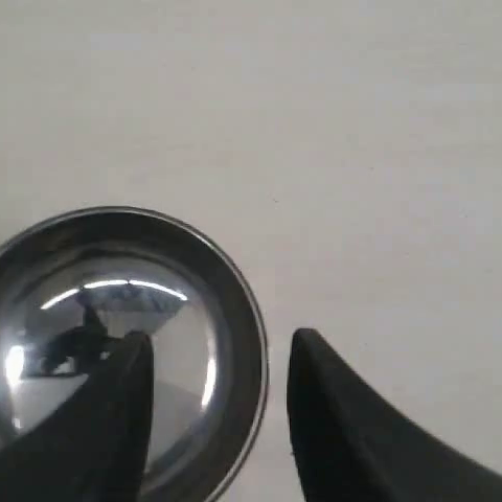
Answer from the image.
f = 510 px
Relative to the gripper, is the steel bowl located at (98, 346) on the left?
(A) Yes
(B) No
A
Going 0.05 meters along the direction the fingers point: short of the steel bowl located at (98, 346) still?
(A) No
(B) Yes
B
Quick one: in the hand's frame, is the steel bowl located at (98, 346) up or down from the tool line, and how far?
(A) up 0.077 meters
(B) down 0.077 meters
B
